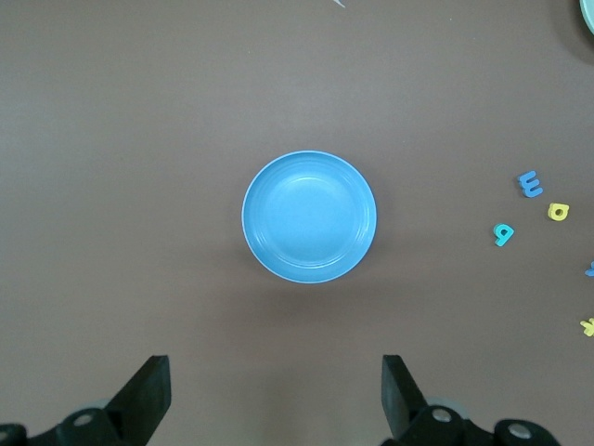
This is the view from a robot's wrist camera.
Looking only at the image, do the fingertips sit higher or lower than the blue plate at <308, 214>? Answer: lower
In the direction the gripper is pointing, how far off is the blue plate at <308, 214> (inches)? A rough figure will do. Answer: 15 in
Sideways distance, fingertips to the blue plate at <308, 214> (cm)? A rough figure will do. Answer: 2 cm right
